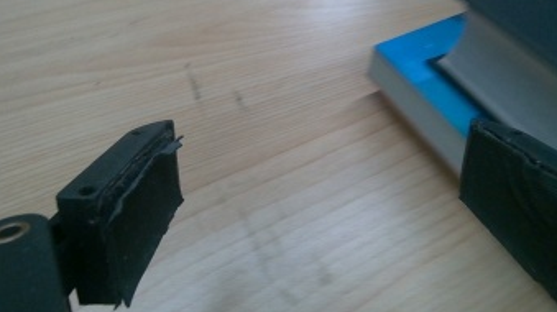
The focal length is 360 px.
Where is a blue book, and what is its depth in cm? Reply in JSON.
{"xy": [436, 107], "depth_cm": 15.2}
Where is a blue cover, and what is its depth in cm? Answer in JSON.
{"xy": [423, 45], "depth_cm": 17.4}
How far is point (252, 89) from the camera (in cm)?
20.4
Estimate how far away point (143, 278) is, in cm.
14.3
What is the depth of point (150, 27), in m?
0.237
